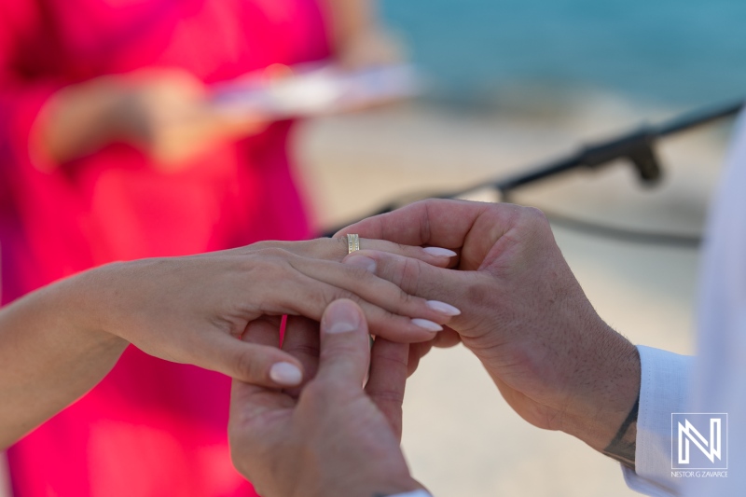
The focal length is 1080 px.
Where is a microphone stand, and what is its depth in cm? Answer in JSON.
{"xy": [591, 157], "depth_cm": 109.1}
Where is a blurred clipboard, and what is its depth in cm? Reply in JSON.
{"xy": [315, 90], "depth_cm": 122.0}
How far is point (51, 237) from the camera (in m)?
1.15
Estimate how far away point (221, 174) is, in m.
1.25
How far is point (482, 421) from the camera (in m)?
1.58
